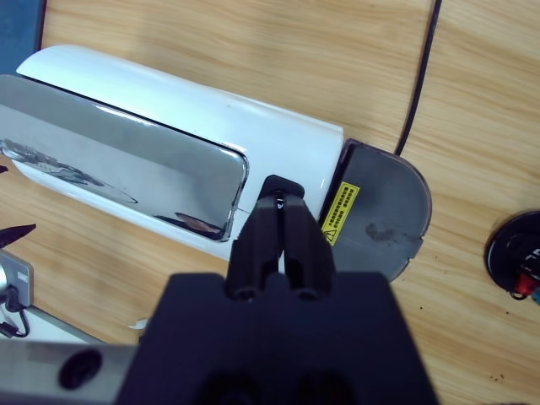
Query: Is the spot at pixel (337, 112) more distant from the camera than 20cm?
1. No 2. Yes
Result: 2. Yes
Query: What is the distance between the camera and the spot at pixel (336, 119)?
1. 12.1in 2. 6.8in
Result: 1. 12.1in
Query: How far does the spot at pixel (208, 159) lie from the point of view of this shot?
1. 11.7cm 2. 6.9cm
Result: 1. 11.7cm
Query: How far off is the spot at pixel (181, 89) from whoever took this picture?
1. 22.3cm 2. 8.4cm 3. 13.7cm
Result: 3. 13.7cm
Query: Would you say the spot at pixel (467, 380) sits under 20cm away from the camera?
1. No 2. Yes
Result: 1. No
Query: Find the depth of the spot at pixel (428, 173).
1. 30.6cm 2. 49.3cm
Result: 1. 30.6cm
